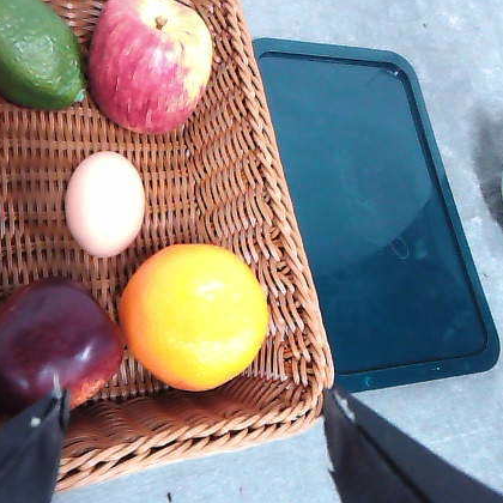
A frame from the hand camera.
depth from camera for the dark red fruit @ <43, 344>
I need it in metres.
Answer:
about 0.235 metres
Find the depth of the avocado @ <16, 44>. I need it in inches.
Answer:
about 11.3 inches
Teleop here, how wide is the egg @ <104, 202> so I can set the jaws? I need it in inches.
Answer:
about 1.7 inches
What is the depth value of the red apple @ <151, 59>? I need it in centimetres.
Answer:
about 29.2 centimetres
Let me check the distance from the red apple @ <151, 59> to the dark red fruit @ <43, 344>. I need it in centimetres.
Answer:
about 16.2 centimetres
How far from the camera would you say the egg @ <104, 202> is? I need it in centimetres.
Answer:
about 28.9 centimetres
